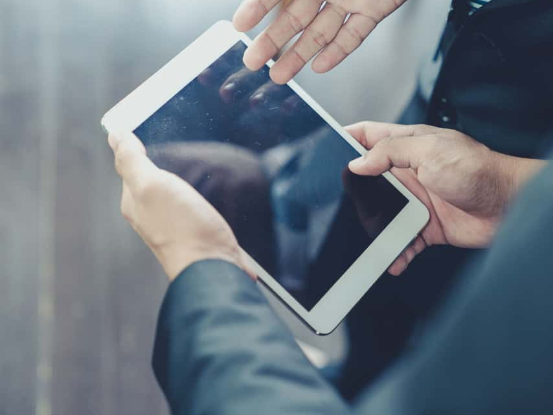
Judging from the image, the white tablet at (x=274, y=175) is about 18.5 cm long.
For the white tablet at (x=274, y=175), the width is 11.4 cm.
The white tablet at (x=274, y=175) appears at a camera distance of 44.9 cm.
